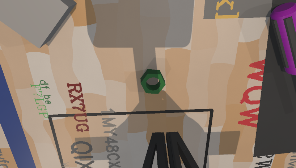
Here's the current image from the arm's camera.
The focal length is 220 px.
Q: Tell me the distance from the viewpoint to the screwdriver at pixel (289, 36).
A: 168 millimeters.
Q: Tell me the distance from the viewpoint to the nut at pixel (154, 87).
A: 201 millimeters.
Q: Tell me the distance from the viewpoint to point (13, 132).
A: 224 millimeters.
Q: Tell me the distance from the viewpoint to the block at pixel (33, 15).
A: 153 millimeters.
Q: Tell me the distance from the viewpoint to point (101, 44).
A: 186 millimeters.
